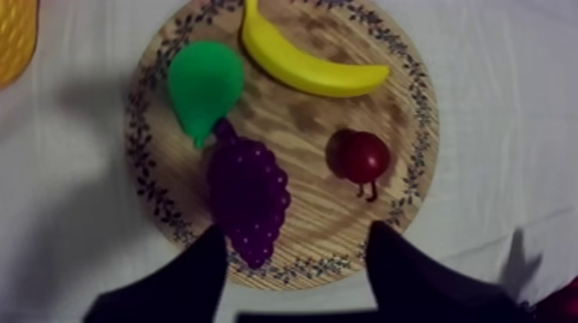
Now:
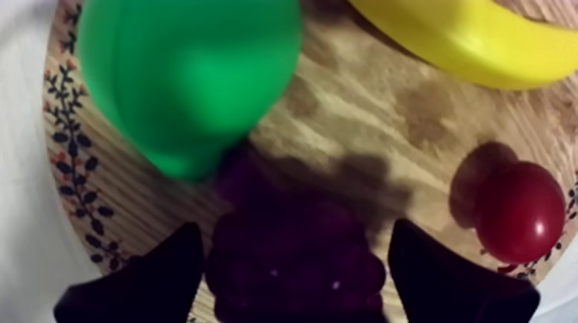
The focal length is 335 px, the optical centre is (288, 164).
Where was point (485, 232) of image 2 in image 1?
[343, 167]
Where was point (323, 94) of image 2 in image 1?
[255, 108]
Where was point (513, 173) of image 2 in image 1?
[351, 135]
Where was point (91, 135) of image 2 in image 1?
[150, 124]
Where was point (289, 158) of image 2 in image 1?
[241, 137]
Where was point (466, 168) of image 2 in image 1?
[332, 143]
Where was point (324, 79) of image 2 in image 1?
[255, 102]
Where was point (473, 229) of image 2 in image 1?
[346, 179]
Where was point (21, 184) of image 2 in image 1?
[96, 155]
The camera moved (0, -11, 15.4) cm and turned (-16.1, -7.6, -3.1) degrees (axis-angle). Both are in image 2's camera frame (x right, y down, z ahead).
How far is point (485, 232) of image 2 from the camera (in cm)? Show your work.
Match in image 1: (343, 167)
Lens distortion: too large to triangulate
Depth by eye ≈ 13.6 cm
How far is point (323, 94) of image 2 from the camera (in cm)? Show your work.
Match in image 1: (255, 108)
Lens distortion: small
Corrected for the turn = (255, 108) rotated by (16.1, 7.6, 3.1) degrees = (305, 3)
Disparity in y = 3 − 94 = -91 px
Pixels from centre = 3 − 164 = -161 px
Depth = (focal length × move down − pixels from centre × move ahead) ÷ disparity = (335 × (-11) − (-161) × 15.4) ÷ (-91) = (-3685 − (-2479.4)) ÷ (-91) = -1205.6 ÷ (-91) = 13.2 cm
